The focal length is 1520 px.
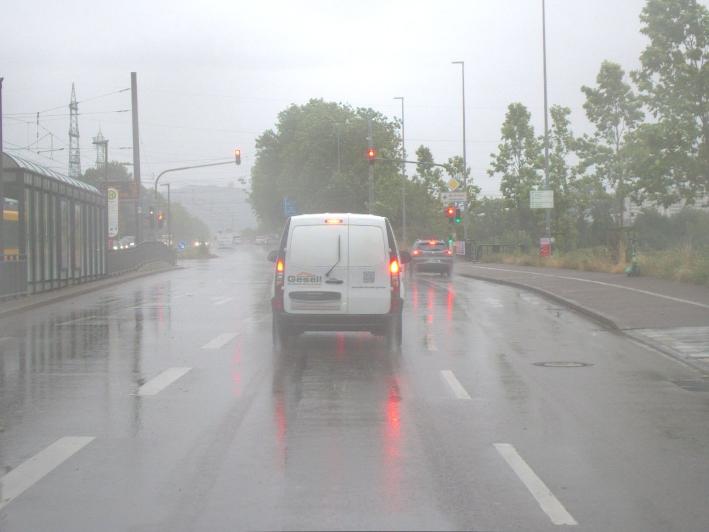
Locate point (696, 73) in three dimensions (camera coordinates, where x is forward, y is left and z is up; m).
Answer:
(43.70, -9.86, 5.51)

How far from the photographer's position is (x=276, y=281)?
19213mm

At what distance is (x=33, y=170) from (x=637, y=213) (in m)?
28.7

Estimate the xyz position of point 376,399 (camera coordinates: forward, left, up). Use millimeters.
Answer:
(19334, -279, -1682)

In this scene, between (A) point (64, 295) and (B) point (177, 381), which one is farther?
(A) point (64, 295)

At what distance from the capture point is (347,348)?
19301 mm

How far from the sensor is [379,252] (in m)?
19.4

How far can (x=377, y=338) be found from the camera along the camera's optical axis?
63.5ft

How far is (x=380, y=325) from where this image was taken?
19.3 m

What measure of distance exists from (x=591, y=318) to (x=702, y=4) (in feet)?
59.8

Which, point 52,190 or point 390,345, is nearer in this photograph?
point 390,345

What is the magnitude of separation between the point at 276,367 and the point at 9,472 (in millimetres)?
9724

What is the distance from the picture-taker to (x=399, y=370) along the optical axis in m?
19.5

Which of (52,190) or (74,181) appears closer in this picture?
(52,190)

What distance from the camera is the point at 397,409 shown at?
63.4ft

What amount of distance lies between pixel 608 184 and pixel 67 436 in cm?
4706

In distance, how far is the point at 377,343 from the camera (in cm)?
1942

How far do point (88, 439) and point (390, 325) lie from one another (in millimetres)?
8636

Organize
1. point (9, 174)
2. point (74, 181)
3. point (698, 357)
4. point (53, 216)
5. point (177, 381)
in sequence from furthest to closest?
point (74, 181) → point (53, 216) → point (9, 174) → point (698, 357) → point (177, 381)

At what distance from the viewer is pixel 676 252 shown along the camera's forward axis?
5139cm

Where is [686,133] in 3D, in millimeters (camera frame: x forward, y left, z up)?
(42036, -9194, 3661)

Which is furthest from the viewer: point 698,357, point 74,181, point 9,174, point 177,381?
point 74,181

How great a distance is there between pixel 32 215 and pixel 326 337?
15857 mm
